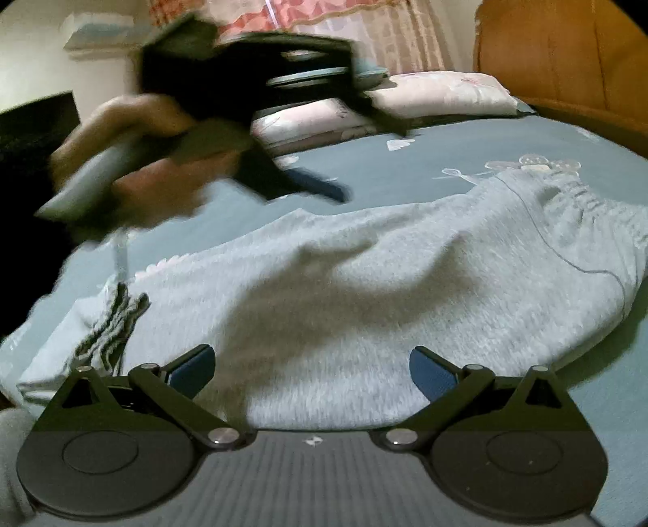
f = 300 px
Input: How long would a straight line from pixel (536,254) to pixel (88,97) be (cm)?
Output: Looks like 274.0 cm.
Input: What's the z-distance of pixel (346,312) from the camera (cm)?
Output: Estimated at 19.7 cm.
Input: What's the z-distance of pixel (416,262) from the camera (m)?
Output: 0.208 m from the camera.
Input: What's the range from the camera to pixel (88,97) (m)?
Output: The depth is 1.526 m.
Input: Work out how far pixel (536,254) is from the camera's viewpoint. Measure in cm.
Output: It's roughly 16.1 cm from the lens.
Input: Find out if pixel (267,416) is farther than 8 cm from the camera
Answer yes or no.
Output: Yes.
